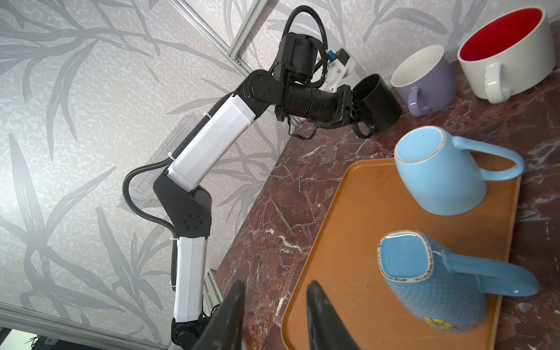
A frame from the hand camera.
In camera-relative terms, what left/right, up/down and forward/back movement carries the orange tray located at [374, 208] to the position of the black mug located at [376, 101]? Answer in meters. right by 0.032 m, up by 0.209 m, forward by 0.053 m
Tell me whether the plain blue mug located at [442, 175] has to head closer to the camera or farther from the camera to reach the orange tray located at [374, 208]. farther
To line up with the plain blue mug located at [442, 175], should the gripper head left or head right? right
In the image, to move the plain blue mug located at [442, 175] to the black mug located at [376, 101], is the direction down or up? up
